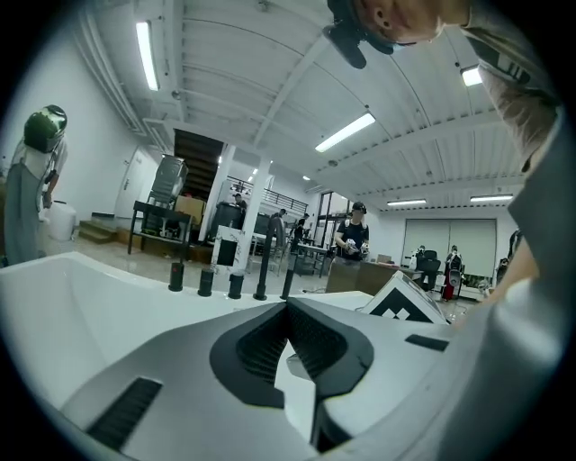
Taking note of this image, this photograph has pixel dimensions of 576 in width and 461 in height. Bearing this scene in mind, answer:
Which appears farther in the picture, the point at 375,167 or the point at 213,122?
the point at 375,167

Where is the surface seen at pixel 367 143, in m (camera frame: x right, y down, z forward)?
(1.552, -1.727, 2.186)

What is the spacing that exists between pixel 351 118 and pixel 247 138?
6.806 ft

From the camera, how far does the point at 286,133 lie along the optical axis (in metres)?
2.51

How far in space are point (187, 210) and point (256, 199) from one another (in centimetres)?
130.5

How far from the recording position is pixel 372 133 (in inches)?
74.76

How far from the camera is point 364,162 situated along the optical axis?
2.82m

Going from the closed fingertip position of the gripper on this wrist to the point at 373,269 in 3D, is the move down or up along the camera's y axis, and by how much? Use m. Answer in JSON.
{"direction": "down", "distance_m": 0.251}

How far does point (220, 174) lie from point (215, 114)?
1.26 meters

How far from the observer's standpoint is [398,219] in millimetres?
4149

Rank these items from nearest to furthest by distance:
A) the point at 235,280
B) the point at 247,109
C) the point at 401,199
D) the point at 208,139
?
the point at 235,280
the point at 247,109
the point at 208,139
the point at 401,199

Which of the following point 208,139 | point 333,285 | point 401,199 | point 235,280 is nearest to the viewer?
point 235,280

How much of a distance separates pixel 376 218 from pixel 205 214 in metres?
5.51

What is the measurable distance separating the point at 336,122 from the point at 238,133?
1.92m

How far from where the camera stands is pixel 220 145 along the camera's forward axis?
107.37 inches

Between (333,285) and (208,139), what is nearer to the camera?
(333,285)

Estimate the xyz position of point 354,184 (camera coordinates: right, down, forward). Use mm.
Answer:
(2063, -1489, 3927)

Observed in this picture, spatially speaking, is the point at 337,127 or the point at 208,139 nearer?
the point at 337,127

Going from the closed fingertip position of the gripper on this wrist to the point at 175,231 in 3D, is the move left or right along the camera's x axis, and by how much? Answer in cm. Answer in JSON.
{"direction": "left", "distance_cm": 203.5}

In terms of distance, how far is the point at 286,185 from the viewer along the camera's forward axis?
444.6 cm

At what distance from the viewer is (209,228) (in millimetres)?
2570

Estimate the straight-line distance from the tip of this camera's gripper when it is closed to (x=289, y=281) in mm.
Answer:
250

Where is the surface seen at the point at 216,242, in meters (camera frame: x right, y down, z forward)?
(-1.082, 0.172, 1.896)

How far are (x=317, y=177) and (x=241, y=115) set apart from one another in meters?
2.46

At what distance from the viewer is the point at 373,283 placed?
37.21 inches

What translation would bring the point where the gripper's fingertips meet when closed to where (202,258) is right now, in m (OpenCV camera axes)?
(-1.580, 0.450, 2.095)

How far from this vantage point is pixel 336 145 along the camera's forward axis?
8.322 feet
